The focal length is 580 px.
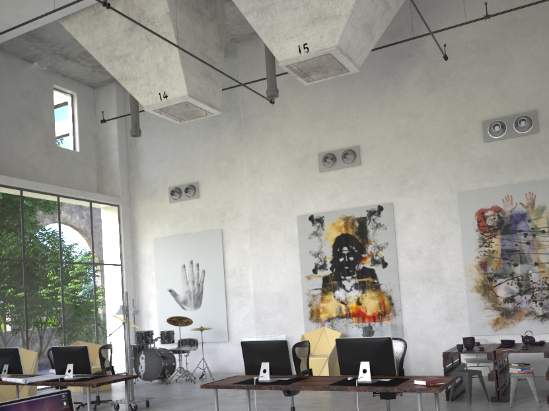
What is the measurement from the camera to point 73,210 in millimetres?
43488

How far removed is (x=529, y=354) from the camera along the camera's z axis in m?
11.5

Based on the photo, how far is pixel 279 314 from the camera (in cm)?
1411

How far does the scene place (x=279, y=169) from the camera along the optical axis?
14.6 m

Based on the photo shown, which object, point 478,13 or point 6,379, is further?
point 478,13

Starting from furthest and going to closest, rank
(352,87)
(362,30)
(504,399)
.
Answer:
(352,87) → (362,30) → (504,399)

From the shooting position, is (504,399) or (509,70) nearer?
(504,399)

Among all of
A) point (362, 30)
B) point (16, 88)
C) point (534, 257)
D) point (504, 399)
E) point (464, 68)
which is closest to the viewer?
point (504, 399)

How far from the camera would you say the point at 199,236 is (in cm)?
1595

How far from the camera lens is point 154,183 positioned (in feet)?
55.6

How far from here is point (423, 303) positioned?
12571 mm

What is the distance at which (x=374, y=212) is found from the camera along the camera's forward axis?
13.3m

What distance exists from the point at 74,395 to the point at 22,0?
26.7 ft

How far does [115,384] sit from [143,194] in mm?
5720

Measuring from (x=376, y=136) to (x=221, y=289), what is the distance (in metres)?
5.65

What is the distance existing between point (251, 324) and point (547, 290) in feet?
23.0

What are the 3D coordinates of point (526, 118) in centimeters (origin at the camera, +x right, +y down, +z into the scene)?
(497, -169, 1197)

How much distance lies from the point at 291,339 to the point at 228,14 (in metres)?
7.84

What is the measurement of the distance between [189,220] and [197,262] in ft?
4.05

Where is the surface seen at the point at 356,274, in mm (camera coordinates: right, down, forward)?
(1879, 1600, 13328)

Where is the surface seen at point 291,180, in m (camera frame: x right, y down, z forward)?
(0.40, -0.60, 14.41)

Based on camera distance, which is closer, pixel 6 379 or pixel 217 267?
pixel 6 379

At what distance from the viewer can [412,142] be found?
1316cm
